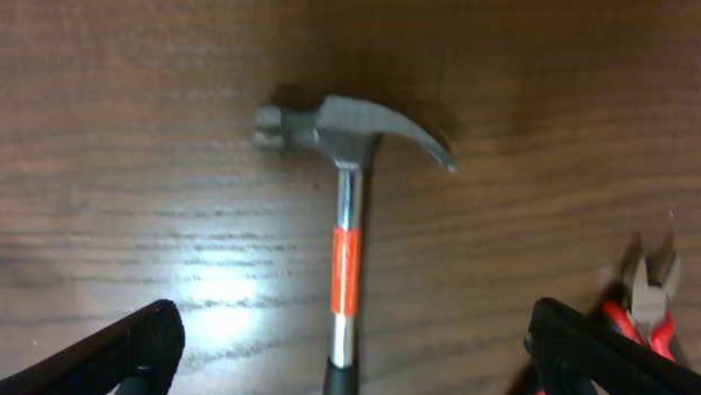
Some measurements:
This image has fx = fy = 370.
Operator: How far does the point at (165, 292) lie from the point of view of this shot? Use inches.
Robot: 5.9 in
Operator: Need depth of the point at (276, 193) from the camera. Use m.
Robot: 0.138 m
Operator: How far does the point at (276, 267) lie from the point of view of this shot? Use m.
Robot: 0.146 m
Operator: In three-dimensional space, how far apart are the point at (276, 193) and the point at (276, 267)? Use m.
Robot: 0.031 m
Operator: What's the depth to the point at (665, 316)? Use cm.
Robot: 14.3 cm
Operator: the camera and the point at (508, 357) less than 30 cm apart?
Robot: yes
